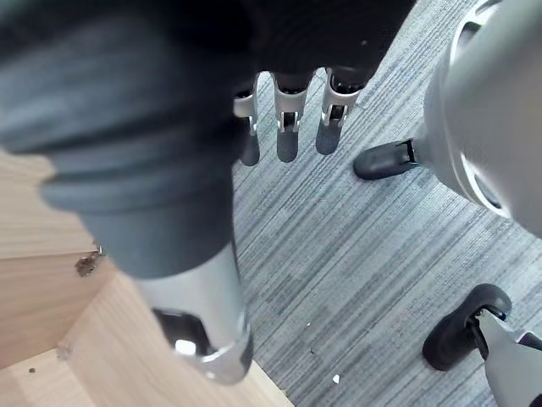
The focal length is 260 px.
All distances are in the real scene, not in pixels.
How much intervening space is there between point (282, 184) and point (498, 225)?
42.9cm

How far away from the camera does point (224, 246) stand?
83mm

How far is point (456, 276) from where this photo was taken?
0.49m

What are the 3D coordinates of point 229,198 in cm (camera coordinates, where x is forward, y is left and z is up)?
(7.6, 1.0, 0.5)

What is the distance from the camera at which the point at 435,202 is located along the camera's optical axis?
512mm

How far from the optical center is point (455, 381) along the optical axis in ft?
1.59

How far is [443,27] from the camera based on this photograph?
1.711 ft

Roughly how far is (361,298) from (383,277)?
6.2 cm

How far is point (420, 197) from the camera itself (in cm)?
51.9

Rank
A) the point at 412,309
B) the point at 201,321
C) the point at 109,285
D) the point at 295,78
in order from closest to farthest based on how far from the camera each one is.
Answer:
1. the point at 201,321
2. the point at 295,78
3. the point at 412,309
4. the point at 109,285

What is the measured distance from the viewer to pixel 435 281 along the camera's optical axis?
1.651 feet

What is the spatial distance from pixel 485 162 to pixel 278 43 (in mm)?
189

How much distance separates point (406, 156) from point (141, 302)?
0.66m

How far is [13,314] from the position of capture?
445 millimetres

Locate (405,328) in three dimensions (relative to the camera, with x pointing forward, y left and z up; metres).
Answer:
(0.513, -0.284, -0.229)

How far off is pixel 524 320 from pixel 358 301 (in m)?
0.29

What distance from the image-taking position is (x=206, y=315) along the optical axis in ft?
0.30

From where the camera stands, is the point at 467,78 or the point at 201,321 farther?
the point at 467,78

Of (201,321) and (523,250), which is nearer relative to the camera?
(201,321)

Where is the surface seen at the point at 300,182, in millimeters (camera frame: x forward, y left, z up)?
(589, -84, 73)

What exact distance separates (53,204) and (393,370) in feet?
2.07

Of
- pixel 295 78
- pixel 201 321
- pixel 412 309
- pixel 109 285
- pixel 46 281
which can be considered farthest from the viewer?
pixel 109 285

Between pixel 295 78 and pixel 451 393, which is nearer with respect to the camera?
pixel 295 78
